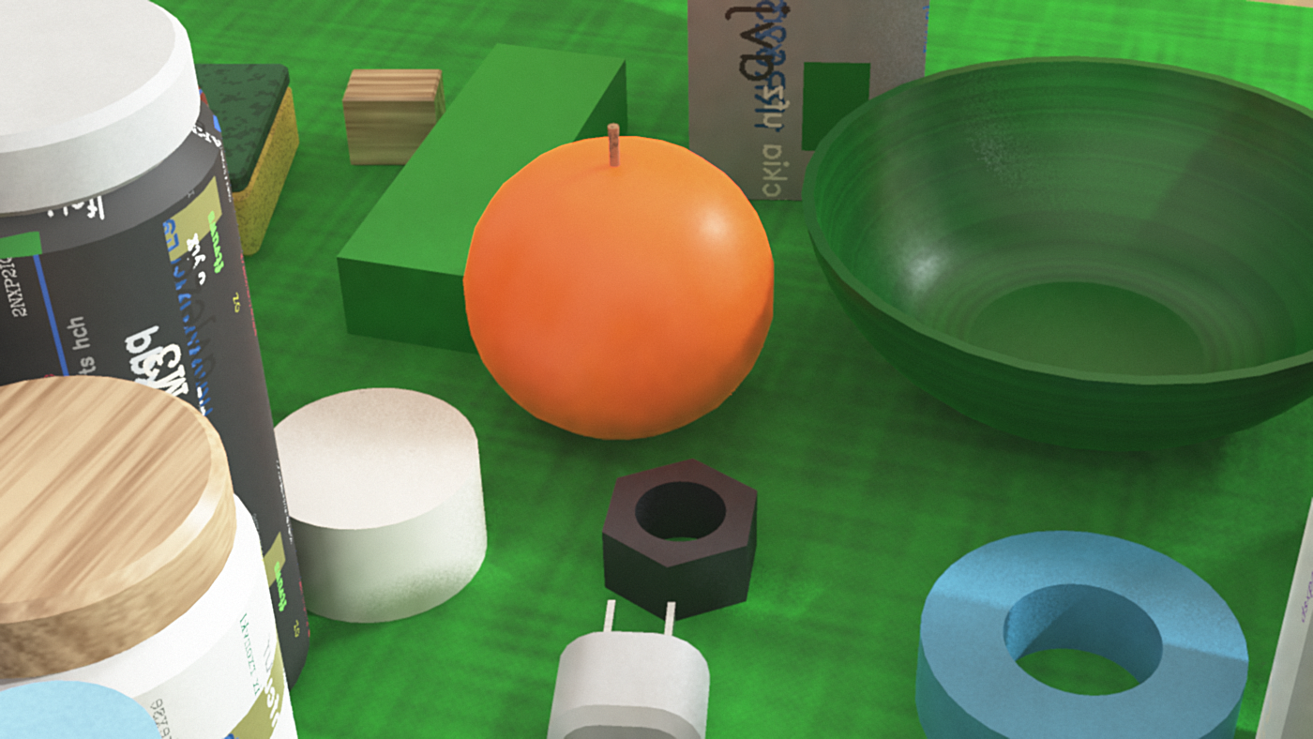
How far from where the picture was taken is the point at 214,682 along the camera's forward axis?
0.30 meters

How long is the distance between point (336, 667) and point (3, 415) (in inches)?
5.08

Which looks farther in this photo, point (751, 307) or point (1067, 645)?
point (751, 307)

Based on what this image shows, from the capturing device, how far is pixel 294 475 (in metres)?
0.43

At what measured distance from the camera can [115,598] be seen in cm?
28.1

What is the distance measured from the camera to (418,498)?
1.387ft

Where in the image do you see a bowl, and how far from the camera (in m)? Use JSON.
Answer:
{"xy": [1078, 247], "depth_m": 0.533}

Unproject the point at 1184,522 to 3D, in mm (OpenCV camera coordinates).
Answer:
(122, 36, 453)

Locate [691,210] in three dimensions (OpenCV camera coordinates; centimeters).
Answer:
(0.8, -3.6, 44.6)

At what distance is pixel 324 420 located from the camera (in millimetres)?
445

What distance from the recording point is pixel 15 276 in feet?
1.05

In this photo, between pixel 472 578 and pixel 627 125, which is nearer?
pixel 472 578

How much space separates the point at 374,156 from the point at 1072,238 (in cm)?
20.7

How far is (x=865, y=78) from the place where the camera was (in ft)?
1.78

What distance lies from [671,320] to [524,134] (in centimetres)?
13.3

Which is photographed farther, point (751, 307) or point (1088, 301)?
point (1088, 301)

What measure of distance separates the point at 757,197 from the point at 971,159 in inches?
2.61

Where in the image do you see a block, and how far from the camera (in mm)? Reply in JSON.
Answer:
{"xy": [391, 113], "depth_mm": 577}

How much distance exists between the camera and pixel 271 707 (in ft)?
1.05
